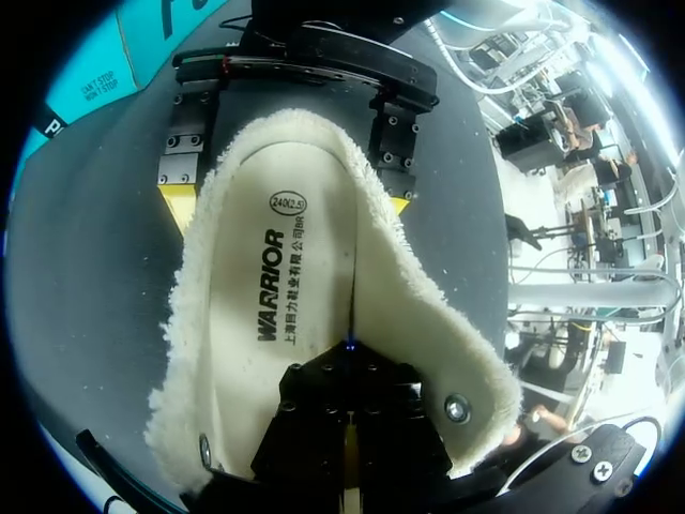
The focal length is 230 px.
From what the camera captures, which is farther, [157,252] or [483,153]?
[483,153]

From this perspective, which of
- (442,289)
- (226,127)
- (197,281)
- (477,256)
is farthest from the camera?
(477,256)

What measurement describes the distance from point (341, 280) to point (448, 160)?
164 mm

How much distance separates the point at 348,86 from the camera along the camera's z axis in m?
0.149

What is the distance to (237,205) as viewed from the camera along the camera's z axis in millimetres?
94

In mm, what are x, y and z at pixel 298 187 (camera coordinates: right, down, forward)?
(-24, -36, 102)

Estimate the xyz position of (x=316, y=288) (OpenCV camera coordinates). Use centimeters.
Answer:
(-1.5, 1.1, 10.3)

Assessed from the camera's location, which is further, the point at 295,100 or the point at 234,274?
the point at 295,100

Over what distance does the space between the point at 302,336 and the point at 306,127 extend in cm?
10.0

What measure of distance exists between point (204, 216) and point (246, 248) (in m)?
0.025

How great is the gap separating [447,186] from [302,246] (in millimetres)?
146

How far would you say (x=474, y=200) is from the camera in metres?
0.194

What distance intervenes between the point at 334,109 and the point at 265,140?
3.12 inches

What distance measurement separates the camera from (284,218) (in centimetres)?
10.0

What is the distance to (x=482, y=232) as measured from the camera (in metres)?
0.194

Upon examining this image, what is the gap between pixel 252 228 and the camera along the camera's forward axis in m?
0.096

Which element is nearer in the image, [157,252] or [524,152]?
[157,252]

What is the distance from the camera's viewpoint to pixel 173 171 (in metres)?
0.067

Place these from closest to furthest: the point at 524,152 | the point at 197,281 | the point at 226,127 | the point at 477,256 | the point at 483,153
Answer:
the point at 197,281 < the point at 226,127 < the point at 477,256 < the point at 483,153 < the point at 524,152

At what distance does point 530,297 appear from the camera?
2.256ft

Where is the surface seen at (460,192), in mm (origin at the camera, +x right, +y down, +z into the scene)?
(104, -67, 186)

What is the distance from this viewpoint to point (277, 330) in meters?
0.095

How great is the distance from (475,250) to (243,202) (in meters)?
0.192
